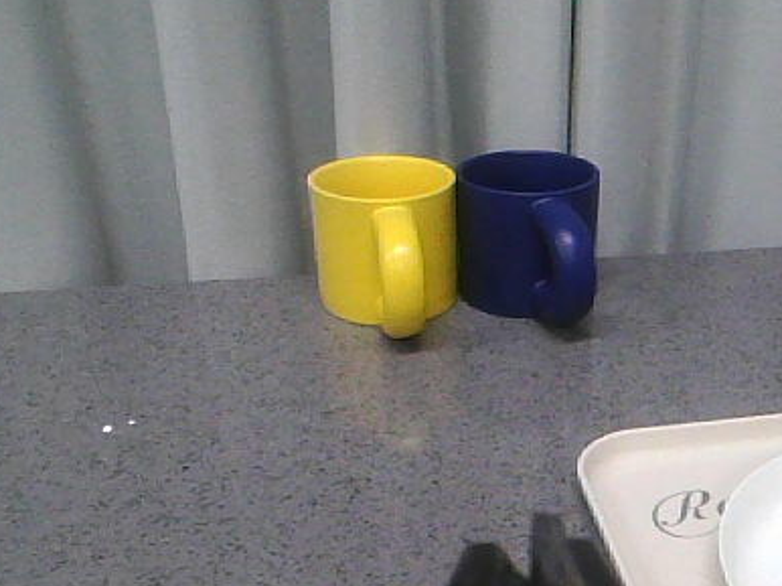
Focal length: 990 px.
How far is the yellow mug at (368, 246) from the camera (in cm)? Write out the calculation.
True size ≈ 8.2 cm
Endpoints: (317, 246), (454, 246)
Size in the image = 454 - 317 = 137 px
Distance from the camera = focal length * true size / size in the image = 990 * 8.2 / 137 = 59.3 cm
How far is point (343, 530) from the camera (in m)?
0.428
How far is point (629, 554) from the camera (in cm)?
41.3
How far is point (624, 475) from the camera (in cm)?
46.1
